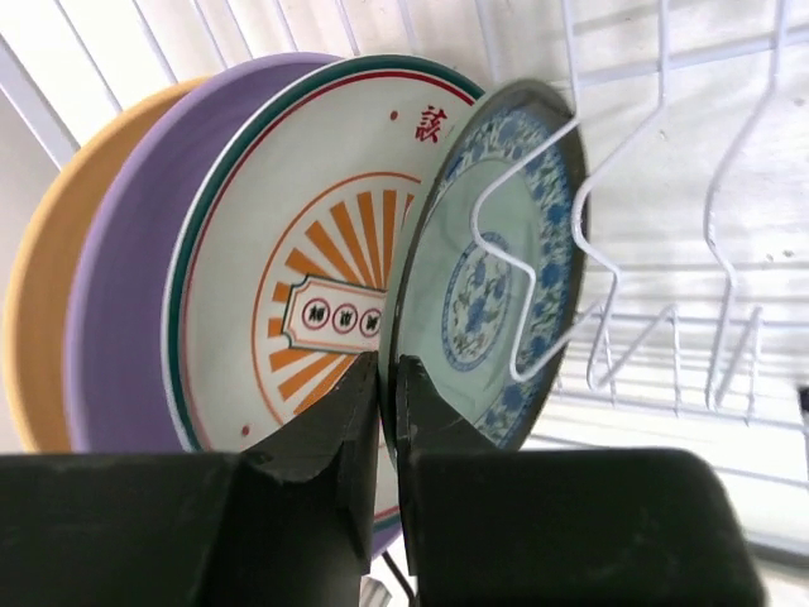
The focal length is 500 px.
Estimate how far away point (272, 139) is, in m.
0.139
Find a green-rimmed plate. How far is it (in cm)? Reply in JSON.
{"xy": [276, 287], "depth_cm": 16.1}
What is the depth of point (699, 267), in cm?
22.5
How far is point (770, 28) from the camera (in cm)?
16.4
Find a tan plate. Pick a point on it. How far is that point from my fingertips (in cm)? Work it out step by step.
Where the fingertips would meet: pixel (388, 364), depth ≈ 14.9 cm
Tan plate: pixel (52, 245), depth ≈ 14.2 cm
Ahead = object depth − fingertip depth = 14.2 − 14.9 = -0.7 cm
Right of the fingertips ≈ -9.7 cm
Down from the fingertips ≈ -3.5 cm
Straight-line distance = √(ahead² + right² + down²) = √((-0.7)² + (-9.7)² + (-3.5)²) = 10.3 cm
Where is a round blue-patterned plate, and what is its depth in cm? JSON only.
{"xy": [453, 304], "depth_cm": 17.4}
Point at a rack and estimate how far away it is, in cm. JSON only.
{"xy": [611, 340], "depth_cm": 27.3}
